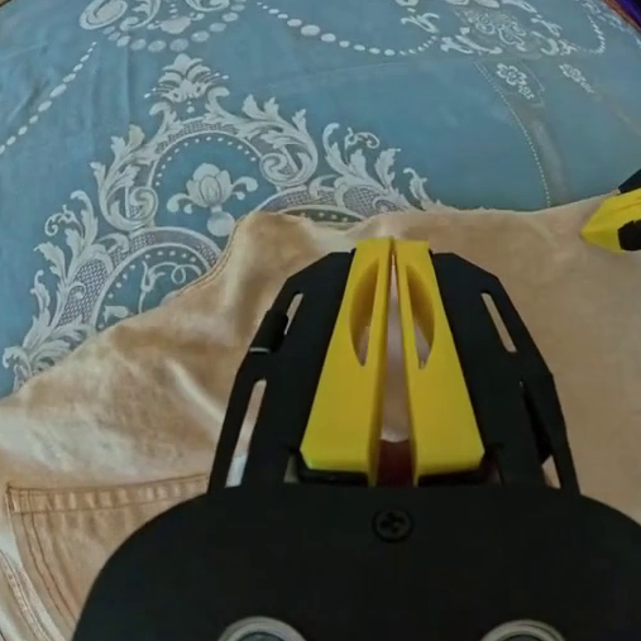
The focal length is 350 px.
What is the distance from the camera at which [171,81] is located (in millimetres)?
285

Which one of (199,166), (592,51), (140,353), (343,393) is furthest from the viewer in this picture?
(592,51)

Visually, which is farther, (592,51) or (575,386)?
(592,51)

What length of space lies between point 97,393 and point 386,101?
0.324 m

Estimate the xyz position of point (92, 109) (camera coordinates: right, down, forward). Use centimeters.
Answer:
(-23.7, -19.0, 27.6)

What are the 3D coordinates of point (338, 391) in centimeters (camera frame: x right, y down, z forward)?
(0.4, 1.6, 7.8)

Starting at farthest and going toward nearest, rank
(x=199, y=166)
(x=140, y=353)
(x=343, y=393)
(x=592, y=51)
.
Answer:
1. (x=592, y=51)
2. (x=199, y=166)
3. (x=140, y=353)
4. (x=343, y=393)

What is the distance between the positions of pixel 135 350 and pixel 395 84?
319mm

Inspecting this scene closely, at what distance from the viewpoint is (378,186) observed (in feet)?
0.865

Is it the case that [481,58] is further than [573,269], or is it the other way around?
[481,58]

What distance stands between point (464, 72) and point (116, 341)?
1.329ft

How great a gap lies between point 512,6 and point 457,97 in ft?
1.001

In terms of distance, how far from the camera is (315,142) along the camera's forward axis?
0.272 m

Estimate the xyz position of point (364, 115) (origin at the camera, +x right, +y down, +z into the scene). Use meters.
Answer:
(0.034, -0.182, 0.280)

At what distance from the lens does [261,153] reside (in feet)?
0.880

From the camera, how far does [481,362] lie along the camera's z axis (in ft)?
0.252

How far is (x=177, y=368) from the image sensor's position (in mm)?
195

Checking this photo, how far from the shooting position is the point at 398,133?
0.908ft

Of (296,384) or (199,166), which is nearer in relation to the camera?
(296,384)

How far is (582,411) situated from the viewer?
0.201 meters

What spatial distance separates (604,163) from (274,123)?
35.4 cm

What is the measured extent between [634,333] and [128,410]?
36.1 centimetres

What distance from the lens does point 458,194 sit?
264mm
